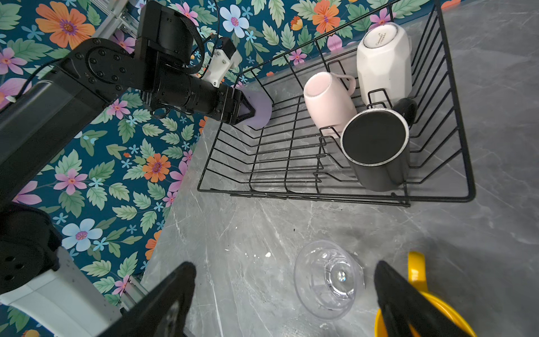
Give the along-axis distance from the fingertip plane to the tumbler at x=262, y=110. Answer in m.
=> 0.407 m
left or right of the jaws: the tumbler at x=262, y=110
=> left
